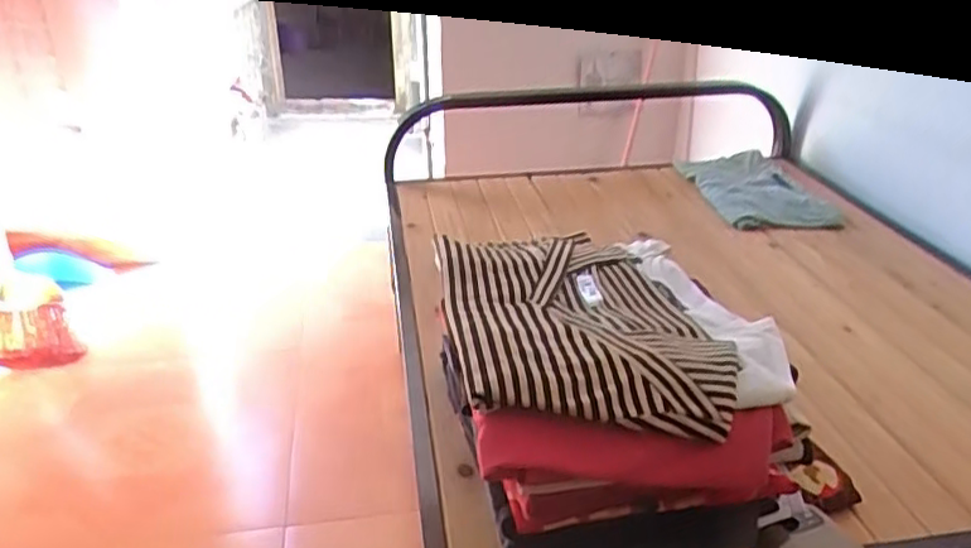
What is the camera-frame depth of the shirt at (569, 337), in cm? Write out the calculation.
Edge pixels: (443, 307), (737, 349)
Physical size across the line of sight ≈ 26.1 cm
Apparent size = √((737 - 443)² + (349 - 307)²) = 297 px
Focal length ≈ 750 px
Distance = focal length · physical size / apparent size = 750 · 26.1 / 297 = 65.9 cm
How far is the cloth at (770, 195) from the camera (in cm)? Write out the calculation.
Edge pixels: (675, 164), (843, 225)
Physical size across the line of sight ≈ 33.0 cm
Apparent size = √((843 - 675)² + (225 - 164)²) = 179 px
Distance = focal length · physical size / apparent size = 750 · 33.0 / 179 = 138.3 cm
